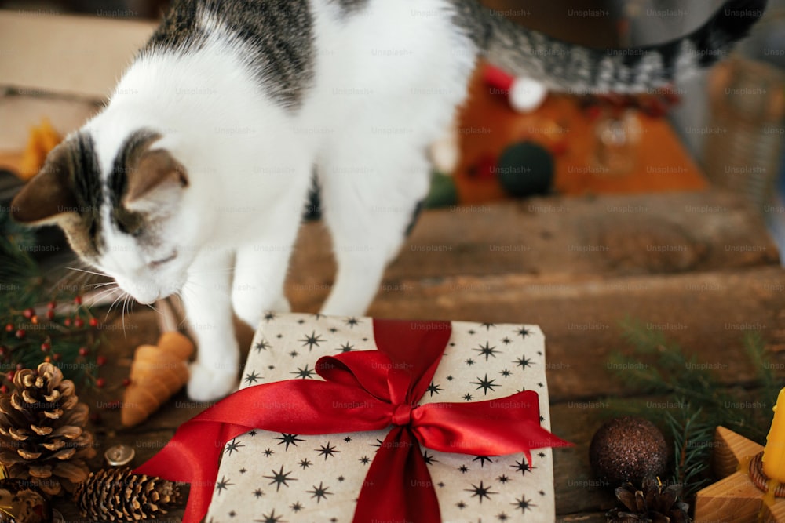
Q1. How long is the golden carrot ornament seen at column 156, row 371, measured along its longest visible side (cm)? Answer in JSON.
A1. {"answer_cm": 9.7}

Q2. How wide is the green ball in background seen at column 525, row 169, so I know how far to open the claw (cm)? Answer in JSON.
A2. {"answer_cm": 6.2}

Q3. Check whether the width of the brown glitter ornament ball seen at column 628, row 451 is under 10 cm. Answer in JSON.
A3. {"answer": true}

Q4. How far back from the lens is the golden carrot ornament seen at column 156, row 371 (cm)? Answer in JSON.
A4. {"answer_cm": 78.3}

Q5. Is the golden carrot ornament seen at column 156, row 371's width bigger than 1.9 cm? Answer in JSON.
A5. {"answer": true}

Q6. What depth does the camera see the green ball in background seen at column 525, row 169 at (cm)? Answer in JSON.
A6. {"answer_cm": 106.4}

